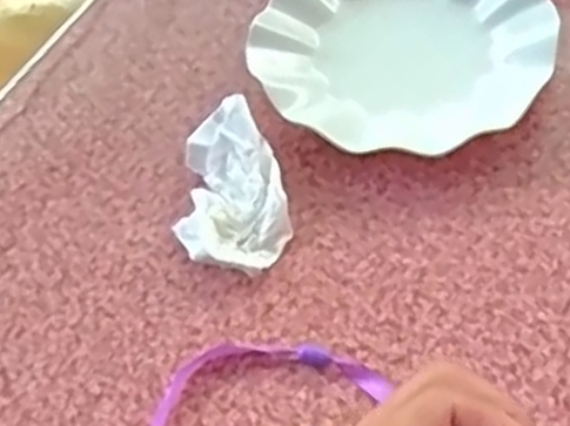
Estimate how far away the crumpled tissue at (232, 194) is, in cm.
48.3
